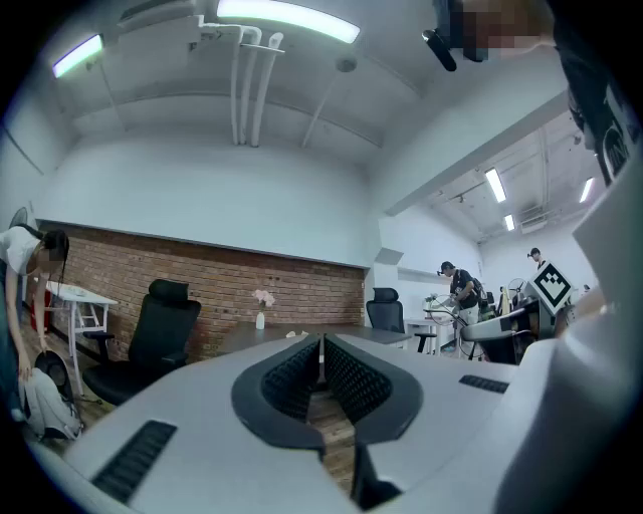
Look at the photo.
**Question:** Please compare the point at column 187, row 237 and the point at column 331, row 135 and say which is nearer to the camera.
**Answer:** I'd say the point at column 187, row 237.

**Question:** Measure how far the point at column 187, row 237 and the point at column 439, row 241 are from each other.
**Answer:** It's about 4.12 metres.

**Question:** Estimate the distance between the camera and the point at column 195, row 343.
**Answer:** Close to 1.02 metres.

